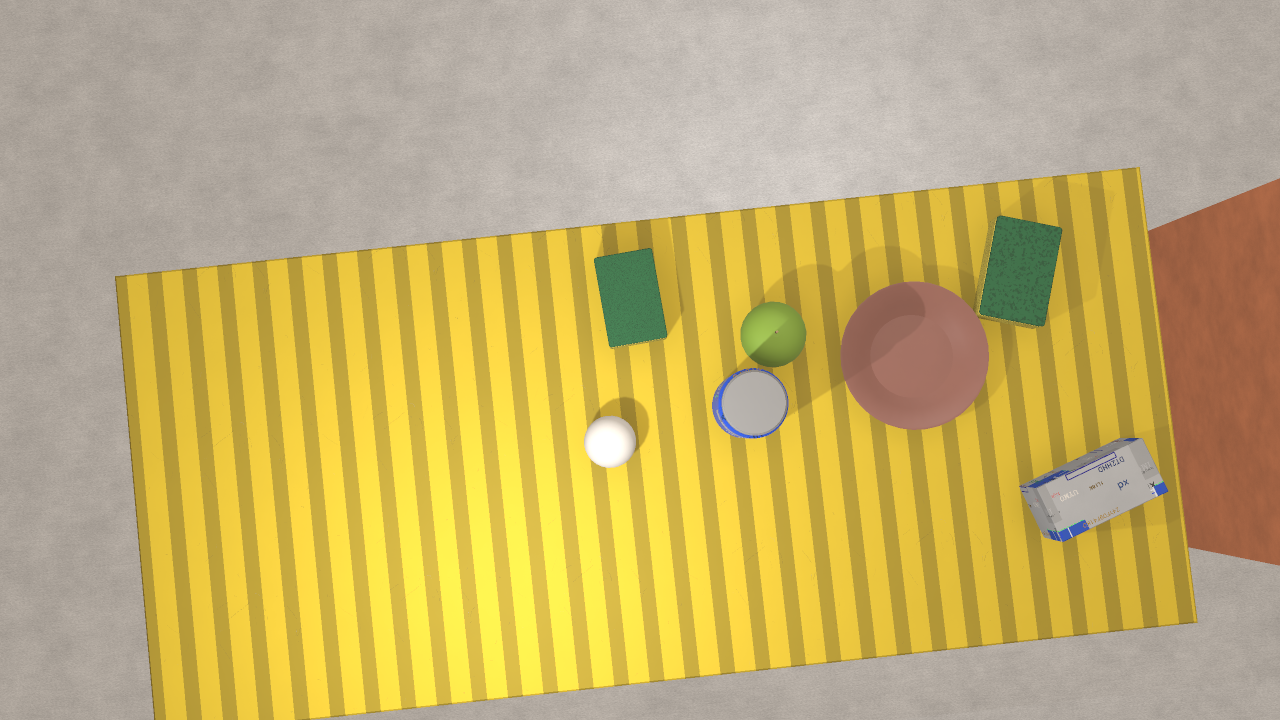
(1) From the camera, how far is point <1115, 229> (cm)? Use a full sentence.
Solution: Looking through the camera, point <1115, 229> is about 160 centimetres away.
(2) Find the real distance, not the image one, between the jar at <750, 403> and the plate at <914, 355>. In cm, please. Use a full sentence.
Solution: A string stretched from the jar at <750, 403> to the plate at <914, 355> would measure 24 centimetres.
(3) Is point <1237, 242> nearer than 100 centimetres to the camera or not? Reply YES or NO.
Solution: NO.
